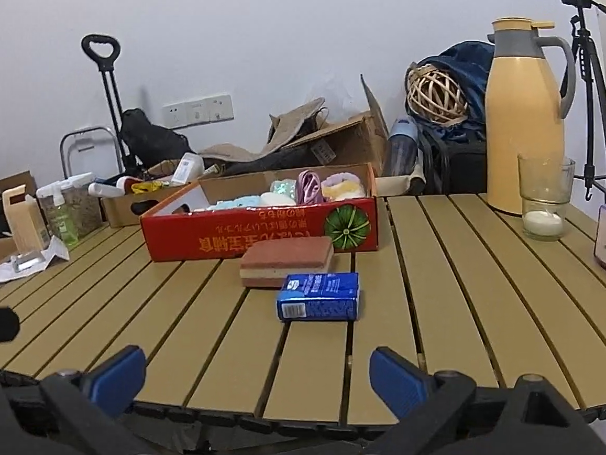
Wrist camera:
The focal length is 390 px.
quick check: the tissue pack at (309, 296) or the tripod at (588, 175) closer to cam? the tissue pack
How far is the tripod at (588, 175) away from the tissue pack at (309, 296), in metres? 1.024 m
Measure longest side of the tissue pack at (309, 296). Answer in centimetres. 7.4 cm
